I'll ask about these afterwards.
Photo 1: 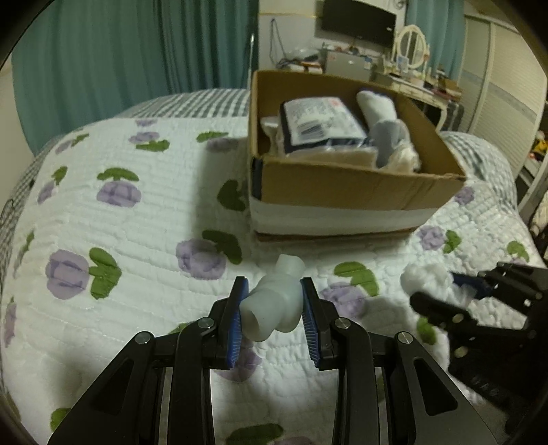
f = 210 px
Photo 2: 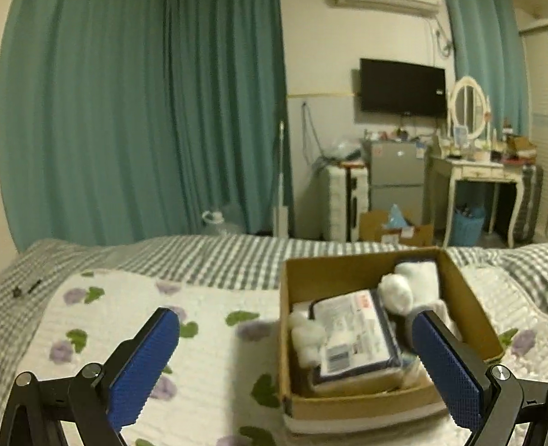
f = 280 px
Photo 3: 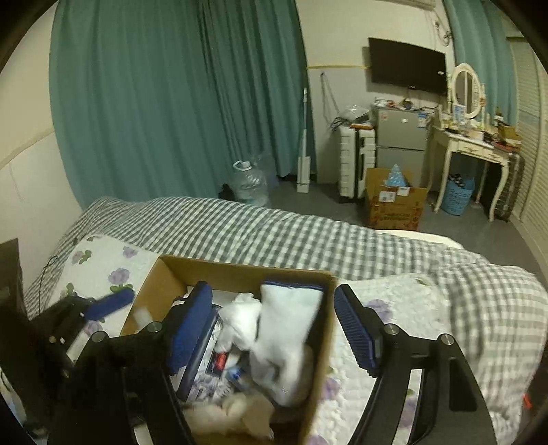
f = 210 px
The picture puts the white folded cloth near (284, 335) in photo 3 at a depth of 17.9 cm.
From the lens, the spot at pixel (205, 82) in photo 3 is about 148.1 cm away.
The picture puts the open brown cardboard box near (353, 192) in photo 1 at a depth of 12.9 cm.
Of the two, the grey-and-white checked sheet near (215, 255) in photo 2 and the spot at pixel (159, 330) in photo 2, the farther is the grey-and-white checked sheet near (215, 255) in photo 2.
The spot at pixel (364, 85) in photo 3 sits 129.5 cm from the camera.
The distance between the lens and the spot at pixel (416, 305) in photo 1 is 12.1 cm.
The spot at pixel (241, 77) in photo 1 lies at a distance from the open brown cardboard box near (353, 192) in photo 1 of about 200.4 cm.
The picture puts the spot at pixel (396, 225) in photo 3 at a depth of 125.1 cm.
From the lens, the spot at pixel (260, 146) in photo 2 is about 205.0 cm away.
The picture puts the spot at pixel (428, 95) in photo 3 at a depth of 111.1 cm.
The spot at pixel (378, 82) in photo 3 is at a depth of 121.5 cm.
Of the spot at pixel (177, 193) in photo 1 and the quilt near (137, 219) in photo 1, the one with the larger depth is the spot at pixel (177, 193) in photo 1.
